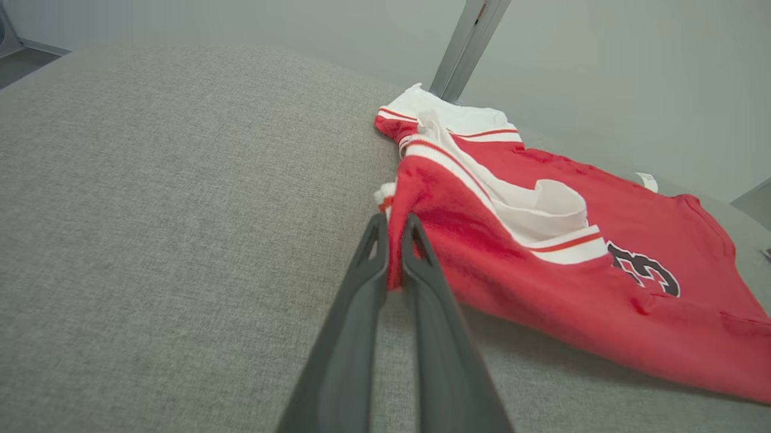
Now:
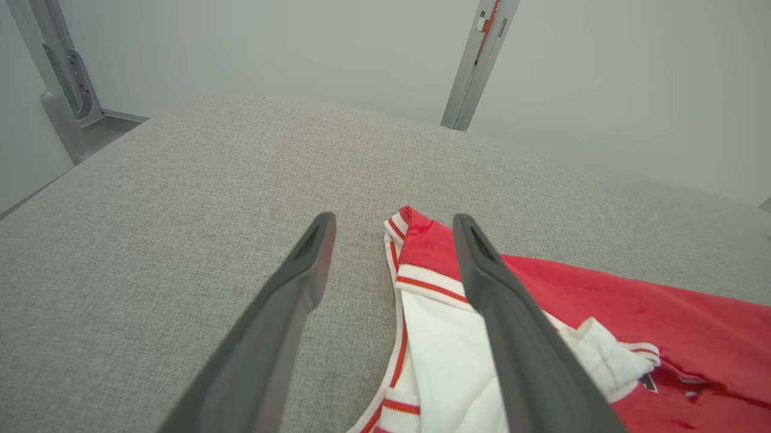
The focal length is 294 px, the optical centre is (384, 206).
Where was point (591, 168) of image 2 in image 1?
[597, 164]
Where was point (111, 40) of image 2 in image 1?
out of view
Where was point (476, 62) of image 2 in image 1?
[476, 22]
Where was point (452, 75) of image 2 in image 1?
[448, 33]
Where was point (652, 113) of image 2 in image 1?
[652, 101]
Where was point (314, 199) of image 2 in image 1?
[267, 204]
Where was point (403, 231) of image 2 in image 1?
moved
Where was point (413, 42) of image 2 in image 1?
out of view
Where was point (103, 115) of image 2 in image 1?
[22, 46]
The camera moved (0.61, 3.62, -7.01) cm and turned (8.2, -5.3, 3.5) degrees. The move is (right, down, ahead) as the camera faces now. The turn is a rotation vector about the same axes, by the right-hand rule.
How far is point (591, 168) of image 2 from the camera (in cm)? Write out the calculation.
Match in image 1: (597, 164)
Lens distortion: small
Corrected for the turn = (597, 164) rotated by (-8.2, 5.3, -3.5) degrees = (636, 190)
Disparity in x = 636 − 591 = 45 px
Pixels from centre = 636 − 384 = 252 px
Depth = (focal length × move right − pixels from centre × move ahead) / disparity = (294 × 0.61 − 252 × (-7.01)) / 45 = (179.34 − (-1766.52)) / 45 = 1945.86 / 45 = 43.2 cm
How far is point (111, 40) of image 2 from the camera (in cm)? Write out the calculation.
Match in image 1: out of view, so can't triangulate
Depth by eye ≈ 70.5 cm
